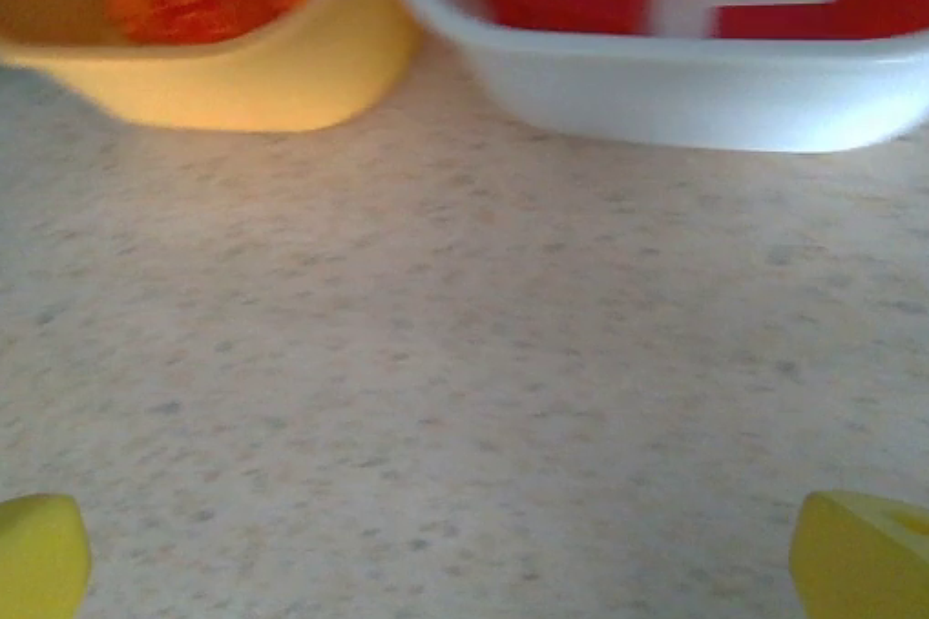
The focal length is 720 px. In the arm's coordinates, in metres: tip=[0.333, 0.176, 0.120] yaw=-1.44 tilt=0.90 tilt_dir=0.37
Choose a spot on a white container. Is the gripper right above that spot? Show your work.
White container: at (698, 112)
Where the gripper would land: (553, 552)
Offset right in the image ≈ 0.050 m
Offset up in the image ≈ 0.103 m
Image right, in the arm's axes = (cos(yaw), sin(yaw)) = (cos(-1.44), sin(-1.44)) = (0.130, -0.991)
Image up, in the arm's axes = (-sin(yaw), cos(yaw)) = (0.991, 0.130)
Move = offset right * image right + offset up * image up = 0.050 * (0.130, -0.991) + 0.103 * (0.991, 0.130) = (0.109, -0.036) m
Target = tip + move = (0.333, 0.176) + (0.109, -0.036) = (0.442, 0.140) m
Distance to move = sqrt(0.109^2 + (-0.036)^2) = 0.115 m
Lined up (within 0.02 m)? 0.115 >= 0.02, so no
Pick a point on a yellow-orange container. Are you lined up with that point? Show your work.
Yellow-orange container: at (205, 84)
Where the gripper would land: (553, 552)
Offset right in the image ≈ -0.089 m
Offset up in the image ≈ 0.132 m
Image right, in the arm's axes = (cos(yaw), sin(yaw)) = (cos(-1.44), sin(-1.44)) = (0.130, -0.991)
Image up, in the arm's axes = (-sin(yaw), cos(yaw)) = (0.991, 0.130)
Move = offset right * image right + offset up * image up = -0.089 * (0.130, -0.991) + 0.132 * (0.991, 0.130) = (0.119, 0.105) m
Target = tip + move = (0.333, 0.176) + (0.119, 0.105) = (0.452, 0.281) m
Distance to move = sqrt(0.119^2 + 0.105^2) = 0.159 m
Lined up (within 0.02 m)? 0.159 >= 0.02, so no
